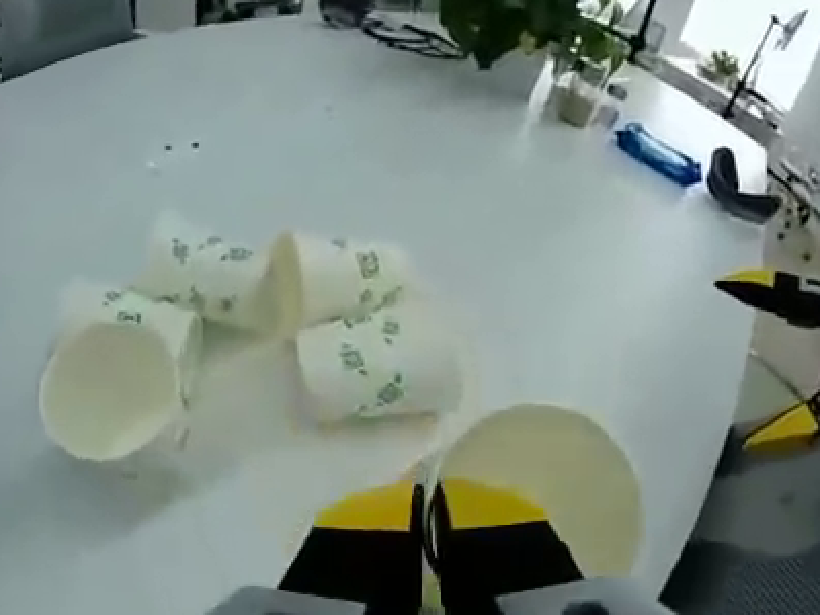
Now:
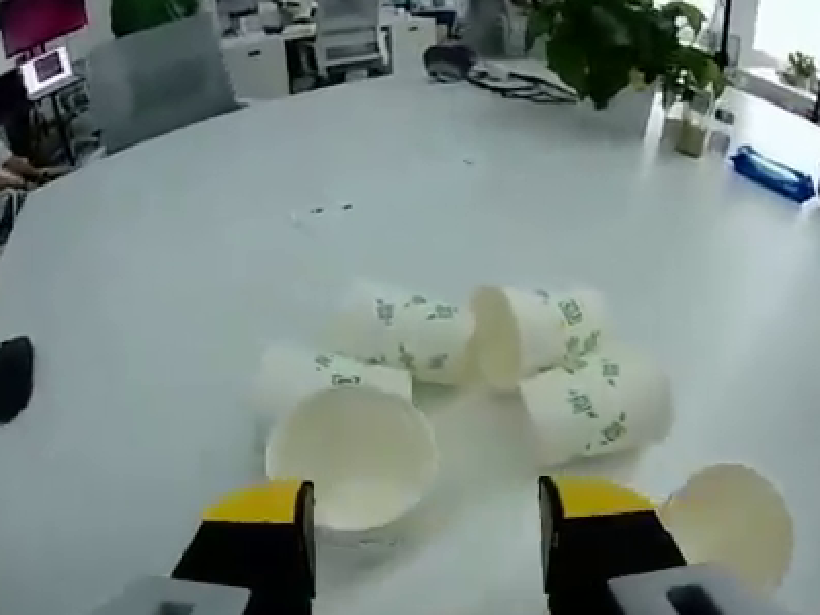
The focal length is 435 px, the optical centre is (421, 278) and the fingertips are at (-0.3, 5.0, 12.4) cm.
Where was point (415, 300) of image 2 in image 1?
[210, 241]
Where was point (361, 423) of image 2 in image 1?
[122, 359]
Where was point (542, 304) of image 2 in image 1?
[337, 253]
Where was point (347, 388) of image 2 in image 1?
[124, 324]
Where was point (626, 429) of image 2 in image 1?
[402, 392]
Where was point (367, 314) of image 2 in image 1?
[164, 252]
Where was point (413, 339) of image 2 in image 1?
[205, 280]
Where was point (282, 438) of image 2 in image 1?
[54, 370]
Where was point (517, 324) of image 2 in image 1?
[302, 272]
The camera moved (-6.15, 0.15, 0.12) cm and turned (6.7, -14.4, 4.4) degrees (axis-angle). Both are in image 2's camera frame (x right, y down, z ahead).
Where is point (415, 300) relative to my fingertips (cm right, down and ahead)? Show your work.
Match in image 1: (210, 241)
Lens distortion: too large to triangulate
Estimated depth ≈ 27.9 cm
Right of the camera = (x − centre x) × depth ÷ focal length = (415 − 421) × 27.9 ÷ 435 = -0.4 cm
Down from the camera = (y − centre y) × depth ÷ focal length = (300 − 278) × 27.9 ÷ 435 = 1.4 cm
From the fingertips = (right, down, depth) − fingertips = (-0.4, 1.4, 27.9) − (-0.3, 5.0, 12.4) = (-0.1, -3.6, 15.5) cm
Would the fingertips close on that exact spot? no
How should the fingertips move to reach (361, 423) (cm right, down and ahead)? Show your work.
Match in image 1: (122, 359)
Lens distortion: too large to triangulate
Estimated depth ≈ 18.5 cm
Right of the camera ≈ -2.7 cm
Down from the camera ≈ 6.5 cm
From the fingertips = (right, down, depth) − fingertips = (-2.7, 6.5, 18.5) − (-0.3, 5.0, 12.4) = (-2.4, 1.5, 6.1) cm
Would the fingertips close on that exact spot? no
